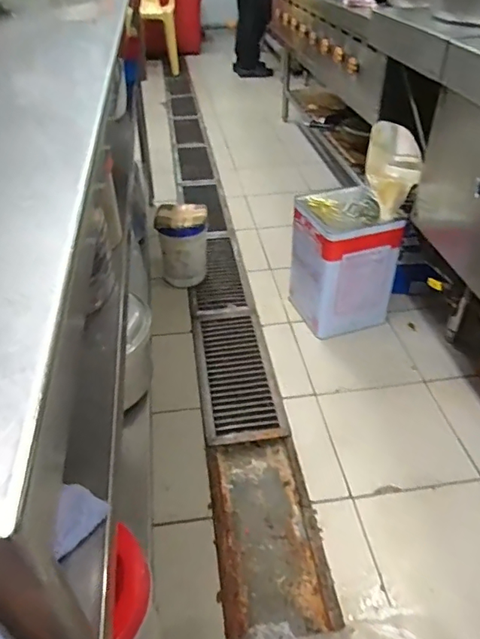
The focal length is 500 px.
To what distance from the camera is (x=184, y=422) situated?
4.071 ft

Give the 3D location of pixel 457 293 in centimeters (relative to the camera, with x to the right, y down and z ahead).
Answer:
(49.9, -6.0, 114.1)

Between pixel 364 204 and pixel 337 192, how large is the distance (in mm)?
122

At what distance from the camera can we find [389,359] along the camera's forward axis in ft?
4.769

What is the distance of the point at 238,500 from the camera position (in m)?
1.128

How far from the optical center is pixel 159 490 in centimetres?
111.0

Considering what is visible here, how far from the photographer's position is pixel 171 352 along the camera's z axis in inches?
55.35

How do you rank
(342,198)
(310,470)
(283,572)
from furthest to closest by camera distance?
(342,198)
(310,470)
(283,572)

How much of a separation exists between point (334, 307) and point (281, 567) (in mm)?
693

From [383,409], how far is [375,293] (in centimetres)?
34.0

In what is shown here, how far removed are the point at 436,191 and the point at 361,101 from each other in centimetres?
67.0

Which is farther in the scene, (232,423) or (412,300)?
(412,300)

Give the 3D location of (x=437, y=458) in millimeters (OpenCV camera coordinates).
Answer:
(465, 329, 1169)

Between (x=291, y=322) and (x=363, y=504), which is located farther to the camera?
(x=291, y=322)

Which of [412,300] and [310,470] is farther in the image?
[412,300]

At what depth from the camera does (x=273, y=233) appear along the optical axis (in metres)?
2.018

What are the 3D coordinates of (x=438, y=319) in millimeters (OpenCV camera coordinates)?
(617, 1, 1541)

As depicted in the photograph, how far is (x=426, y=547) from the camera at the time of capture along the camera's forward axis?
39.85 inches

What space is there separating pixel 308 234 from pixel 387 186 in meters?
0.238

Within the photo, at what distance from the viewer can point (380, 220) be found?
4.388ft

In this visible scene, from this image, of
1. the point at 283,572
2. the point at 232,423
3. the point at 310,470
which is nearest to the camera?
the point at 283,572

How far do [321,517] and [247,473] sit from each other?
0.668 feet

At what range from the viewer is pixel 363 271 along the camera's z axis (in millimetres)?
1370
